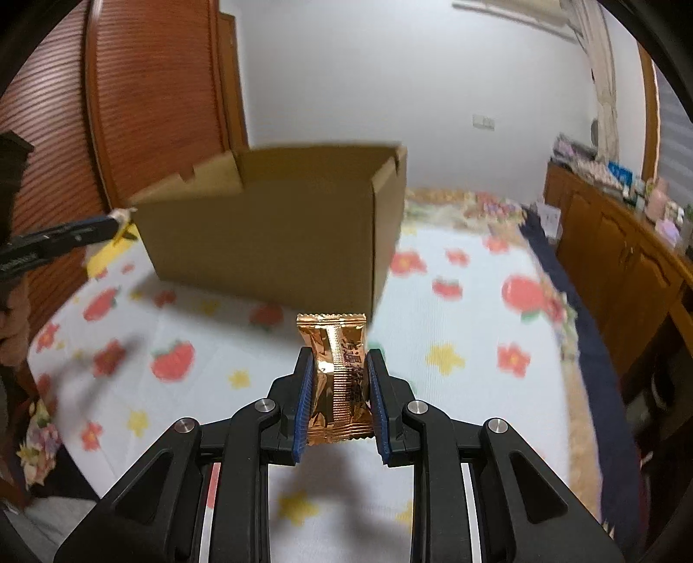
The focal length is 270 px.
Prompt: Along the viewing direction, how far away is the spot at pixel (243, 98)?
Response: approx. 6.0 ft

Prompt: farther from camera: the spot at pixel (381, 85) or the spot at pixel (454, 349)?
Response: the spot at pixel (381, 85)

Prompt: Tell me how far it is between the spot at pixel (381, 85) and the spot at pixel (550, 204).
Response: approx. 5.1 ft

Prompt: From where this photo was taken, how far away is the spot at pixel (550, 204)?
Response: approx. 4.9 ft

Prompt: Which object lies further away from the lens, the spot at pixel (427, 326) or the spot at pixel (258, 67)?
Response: the spot at pixel (258, 67)

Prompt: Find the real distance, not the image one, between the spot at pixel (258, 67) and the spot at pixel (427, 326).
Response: approx. 8.1 ft

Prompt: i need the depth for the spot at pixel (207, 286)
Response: approx. 0.9 ft

